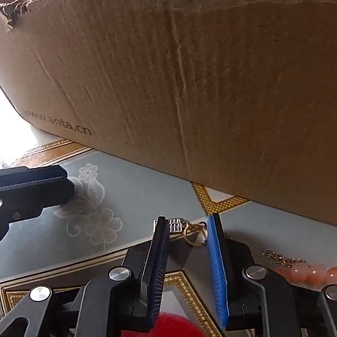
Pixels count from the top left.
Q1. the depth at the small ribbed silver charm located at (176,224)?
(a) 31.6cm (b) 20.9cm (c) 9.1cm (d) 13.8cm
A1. (d) 13.8cm

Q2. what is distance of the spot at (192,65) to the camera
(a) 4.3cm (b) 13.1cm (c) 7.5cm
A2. (c) 7.5cm

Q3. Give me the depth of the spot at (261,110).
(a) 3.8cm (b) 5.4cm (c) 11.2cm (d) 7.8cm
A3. (d) 7.8cm

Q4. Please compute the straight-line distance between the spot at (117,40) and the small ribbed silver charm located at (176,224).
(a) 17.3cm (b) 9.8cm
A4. (b) 9.8cm

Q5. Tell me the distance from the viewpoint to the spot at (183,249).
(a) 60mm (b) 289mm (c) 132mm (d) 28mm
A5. (c) 132mm

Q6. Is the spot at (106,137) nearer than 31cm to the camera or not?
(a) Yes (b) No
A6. (a) Yes

